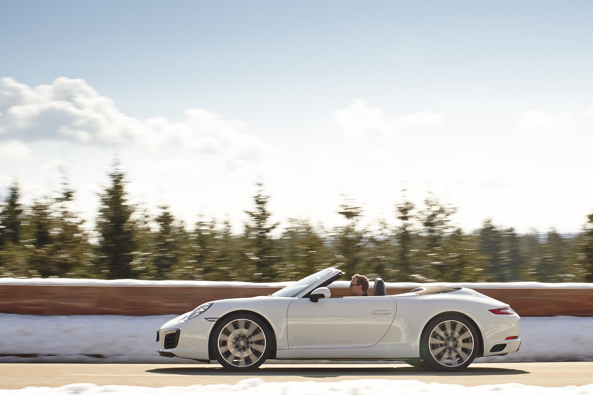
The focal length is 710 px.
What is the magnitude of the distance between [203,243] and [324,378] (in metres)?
21.3

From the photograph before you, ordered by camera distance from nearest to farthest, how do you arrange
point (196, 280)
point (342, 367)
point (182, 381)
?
point (182, 381) → point (342, 367) → point (196, 280)

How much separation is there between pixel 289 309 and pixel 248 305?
0.50m

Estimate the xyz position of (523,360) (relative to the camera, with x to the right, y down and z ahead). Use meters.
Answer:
(3.38, 2.43, 10.29)

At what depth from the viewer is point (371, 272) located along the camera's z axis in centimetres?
2091

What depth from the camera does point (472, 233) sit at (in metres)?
24.0

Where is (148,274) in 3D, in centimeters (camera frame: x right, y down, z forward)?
(-533, 279, 2652)

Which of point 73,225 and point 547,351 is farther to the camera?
point 73,225

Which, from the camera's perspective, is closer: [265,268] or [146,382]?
[146,382]

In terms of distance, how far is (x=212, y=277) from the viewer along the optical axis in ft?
89.2

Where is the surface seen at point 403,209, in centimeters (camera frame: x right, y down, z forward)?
(346, 38, 2282)

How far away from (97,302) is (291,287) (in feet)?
13.1

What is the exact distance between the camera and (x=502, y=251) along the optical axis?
6467 cm

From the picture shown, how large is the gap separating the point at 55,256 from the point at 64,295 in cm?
1206

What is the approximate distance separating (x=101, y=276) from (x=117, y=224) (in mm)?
2103

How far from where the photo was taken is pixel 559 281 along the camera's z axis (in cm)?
2465

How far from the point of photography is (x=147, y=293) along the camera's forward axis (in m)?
11.8

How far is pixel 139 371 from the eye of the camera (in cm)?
901

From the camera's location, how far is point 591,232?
30.0 metres

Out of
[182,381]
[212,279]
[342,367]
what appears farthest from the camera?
[212,279]

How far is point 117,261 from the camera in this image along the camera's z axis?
25.7 meters

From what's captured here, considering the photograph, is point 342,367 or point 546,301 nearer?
point 342,367

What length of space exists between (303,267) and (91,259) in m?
8.78
